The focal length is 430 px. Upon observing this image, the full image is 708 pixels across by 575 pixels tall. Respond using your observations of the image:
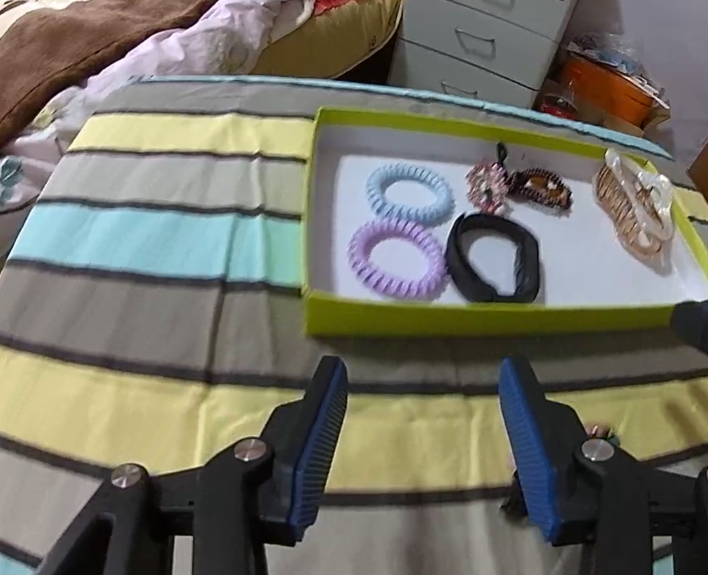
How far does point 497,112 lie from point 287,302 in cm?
27.0

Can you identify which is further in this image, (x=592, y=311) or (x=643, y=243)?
(x=643, y=243)

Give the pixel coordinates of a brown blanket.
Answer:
(76, 4)

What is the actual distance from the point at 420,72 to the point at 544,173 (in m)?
0.853

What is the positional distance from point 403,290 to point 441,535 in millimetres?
121

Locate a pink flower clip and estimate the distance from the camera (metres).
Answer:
(488, 188), 0.281 metres

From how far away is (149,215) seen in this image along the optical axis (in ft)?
0.782

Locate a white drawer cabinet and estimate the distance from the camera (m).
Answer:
(484, 18), 0.815 m

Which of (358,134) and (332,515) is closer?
(332,515)

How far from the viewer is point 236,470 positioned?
7.8cm

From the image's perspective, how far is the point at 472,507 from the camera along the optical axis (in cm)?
16.6

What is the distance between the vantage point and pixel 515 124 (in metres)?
0.346

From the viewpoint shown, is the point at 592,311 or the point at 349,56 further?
the point at 349,56

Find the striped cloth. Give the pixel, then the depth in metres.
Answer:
[161, 334], 0.197 metres

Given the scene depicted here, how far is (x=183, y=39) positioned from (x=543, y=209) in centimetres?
49.8

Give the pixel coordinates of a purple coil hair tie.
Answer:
[398,259]

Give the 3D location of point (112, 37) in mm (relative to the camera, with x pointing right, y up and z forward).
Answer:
(-356, 334, 465)

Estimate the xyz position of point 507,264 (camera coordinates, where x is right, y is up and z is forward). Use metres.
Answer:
(0.091, 0.013, 0.246)

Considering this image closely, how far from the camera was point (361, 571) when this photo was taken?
148 mm

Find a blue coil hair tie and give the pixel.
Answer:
(408, 192)

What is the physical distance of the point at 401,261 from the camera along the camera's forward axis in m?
0.237

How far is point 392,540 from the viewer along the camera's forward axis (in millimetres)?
156

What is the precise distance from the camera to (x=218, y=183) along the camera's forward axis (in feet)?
0.853
